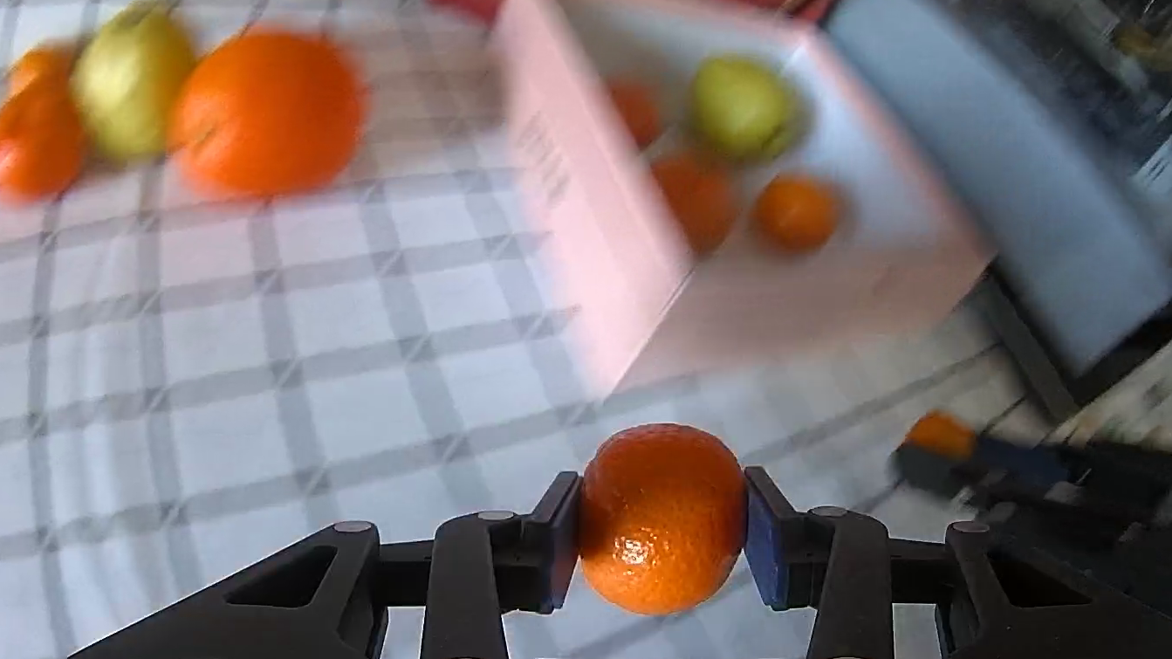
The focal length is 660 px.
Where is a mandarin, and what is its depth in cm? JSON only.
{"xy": [663, 503], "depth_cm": 12.7}
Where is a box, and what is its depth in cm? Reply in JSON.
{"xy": [585, 205], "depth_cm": 23.8}
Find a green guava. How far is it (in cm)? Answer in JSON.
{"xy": [130, 88], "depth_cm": 17.0}
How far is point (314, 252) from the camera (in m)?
0.22
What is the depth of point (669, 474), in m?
0.13
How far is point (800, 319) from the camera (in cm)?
25.3
